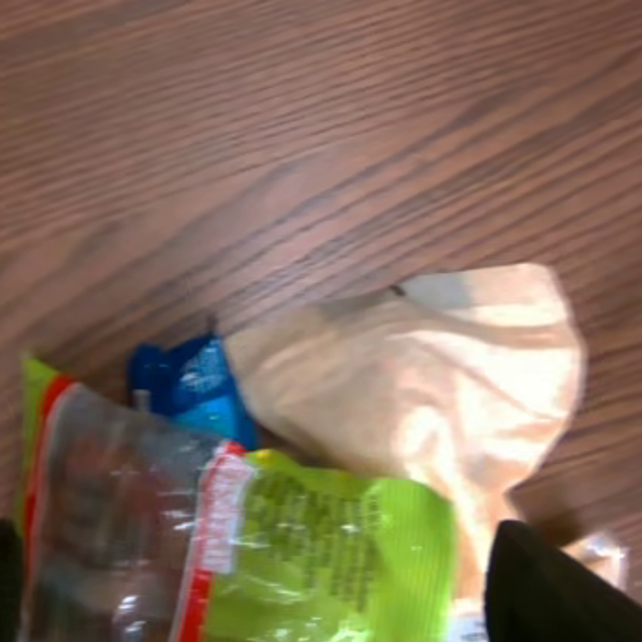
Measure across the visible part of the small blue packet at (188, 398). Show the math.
Real size ≈ 3.9 cm
Opposite edges: (139, 408), (236, 389)
Size in pixels = √((236 − 139)² + (408 − 389)²) = 99 px
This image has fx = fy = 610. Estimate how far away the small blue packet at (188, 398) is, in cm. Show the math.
Distance from the camera = focal length × real size / size in pixels = 610 × 3.9 / 99 = 24.0 cm
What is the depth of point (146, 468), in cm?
21.5
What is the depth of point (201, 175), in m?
0.27
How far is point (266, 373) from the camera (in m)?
0.25
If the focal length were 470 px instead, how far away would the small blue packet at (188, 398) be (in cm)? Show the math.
Distance from the camera = focal length × real size / size in pixels = 470 × 3.9 / 99 = 18.5 cm
